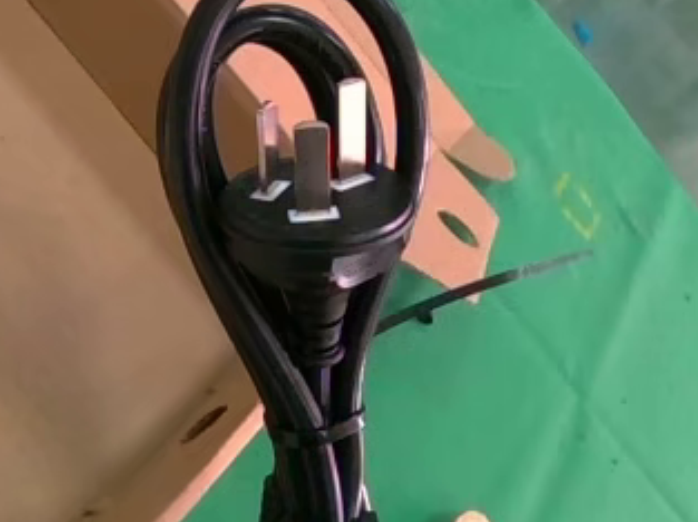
[request] Distance of the surface at (x=32, y=192) from the lens?
A) 12in B) 21in
[reply] A) 12in
[request] What's the distance to the surface at (x=498, y=148) from the camera position?
A) 40in B) 11in C) 21in D) 6in
[reply] C) 21in
[request] Depth of the surface at (x=266, y=324) from the viewer?
A) 5in B) 27in C) 9in D) 16in
[reply] A) 5in
[request] Quick sanity check: the surface at (x=244, y=108) more than 19in out from the camera?
A) No B) Yes
[reply] A) No
[request] How far from the surface at (x=32, y=192) is the surface at (x=525, y=494)?
A) 10in B) 15in
[reply] A) 10in
[request] Estimate the depth separation of the surface at (x=636, y=76) relative to the surface at (x=525, y=494).
A) 72in B) 174in C) 112in
[reply] C) 112in
